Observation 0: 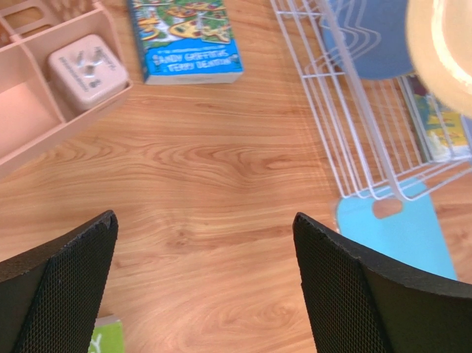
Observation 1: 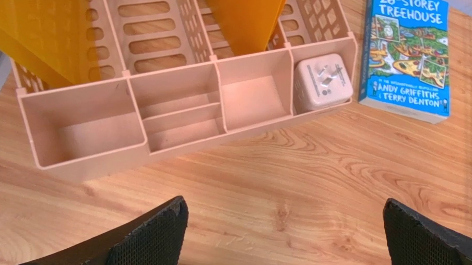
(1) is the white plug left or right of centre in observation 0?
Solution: left
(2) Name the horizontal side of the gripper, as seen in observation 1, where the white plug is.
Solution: right
